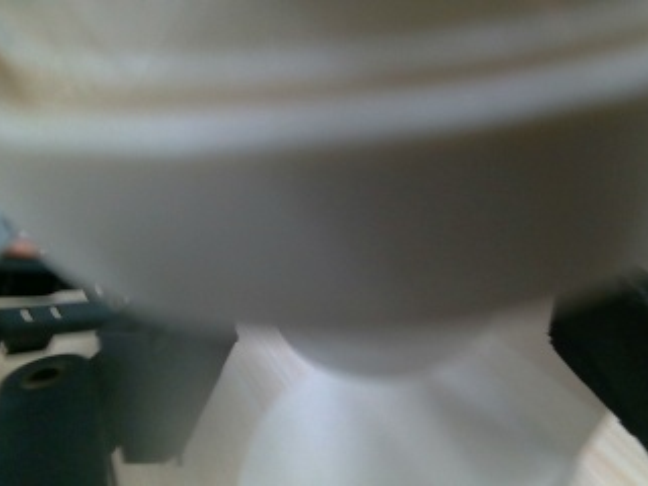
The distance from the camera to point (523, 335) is 20.8 centimeters.
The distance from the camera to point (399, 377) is 20.2 centimeters.
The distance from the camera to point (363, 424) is 19.0 centimeters.
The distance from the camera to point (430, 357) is 20.1 centimeters.
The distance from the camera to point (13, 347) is 18.2 centimeters.
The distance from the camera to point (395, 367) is 20.2 centimeters.
